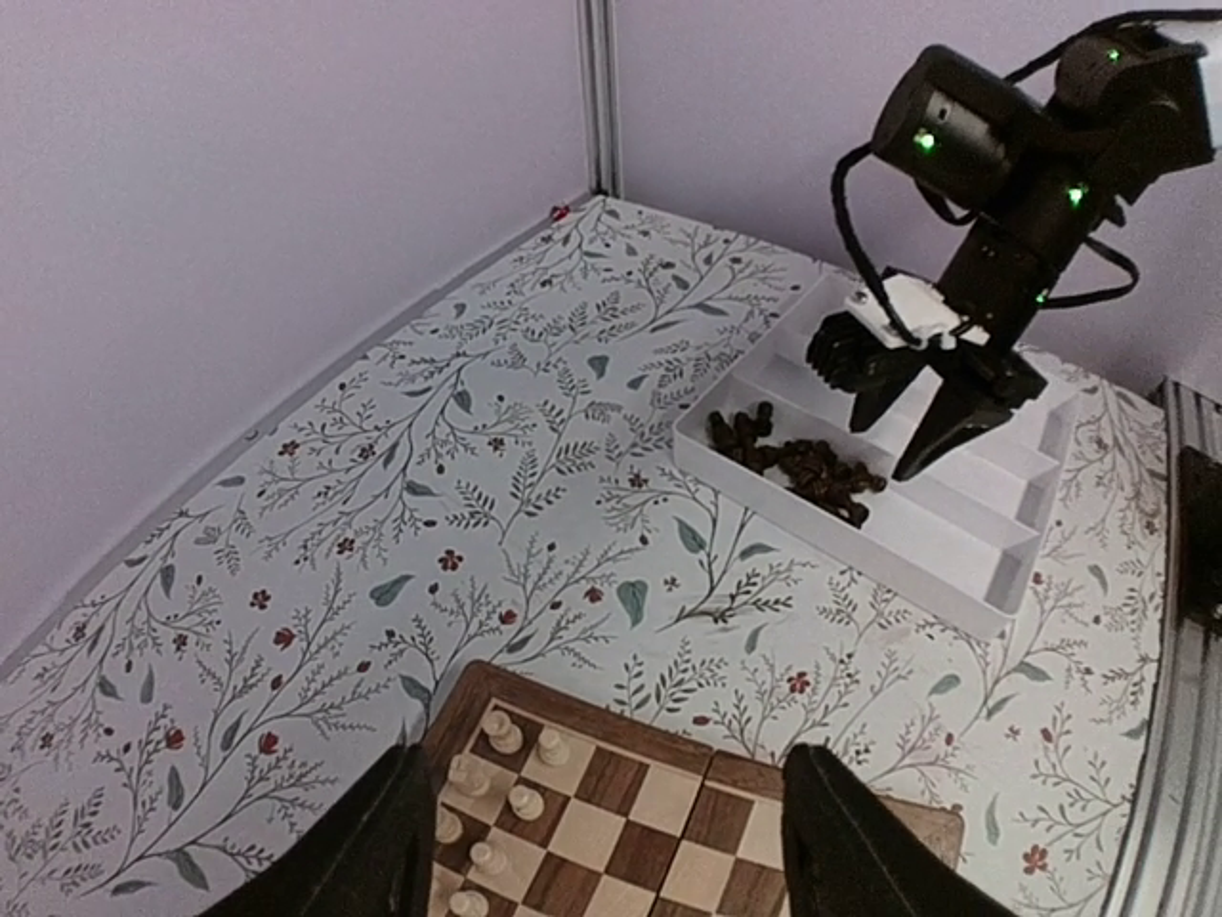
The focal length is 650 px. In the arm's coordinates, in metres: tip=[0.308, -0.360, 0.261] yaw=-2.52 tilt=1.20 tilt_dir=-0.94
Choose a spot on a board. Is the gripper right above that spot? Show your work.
Board: pixel (659, 826)
Going straight down, the gripper lands at: (621, 892)
Gap right in the picture ~ 0.018 m
Gap up in the picture ~ 0.034 m
Picture right, in the arm's axes = (cos(yaw), sin(yaw)) = (cos(-2.52), sin(-2.52)) = (-0.813, -0.582)
Picture up, in the arm's axes = (-sin(yaw), cos(yaw)) = (0.582, -0.813)
Move = gap right * picture right + gap up * picture up = 0.018 * (-0.813, -0.582) + 0.034 * (0.582, -0.813) = (0.005, -0.038) m
Goal = tip + move = (0.308, -0.360) + (0.005, -0.038) = (0.313, -0.398) m
Length of the move = sqrt(0.005**2 + (-0.038)**2) = 0.038 m
Lined up (within 0.02 m)? 0.038 >= 0.02, so no
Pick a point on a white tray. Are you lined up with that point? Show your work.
White tray: pixel (951, 535)
Going straight down, the gripper lands at: (621, 892)
Gap right in the picture ~ 0.236 m
Gap up in the picture ~ 0.215 m
Picture right, in the arm's axes = (cos(yaw), sin(yaw)) = (cos(-2.52), sin(-2.52)) = (-0.813, -0.582)
Picture up, in the arm's axes = (-sin(yaw), cos(yaw)) = (0.582, -0.813)
Move = gap right * picture right + gap up * picture up = 0.236 * (-0.813, -0.582) + 0.215 * (0.582, -0.813) = (-0.067, -0.312) m
Goal = tip + move = (0.308, -0.360) + (-0.067, -0.312) = (0.241, -0.672) m
Length of the move = sqrt((-0.067)**2 + (-0.312)**2) = 0.319 m
Lined up (within 0.02 m)? 0.319 >= 0.02, so no
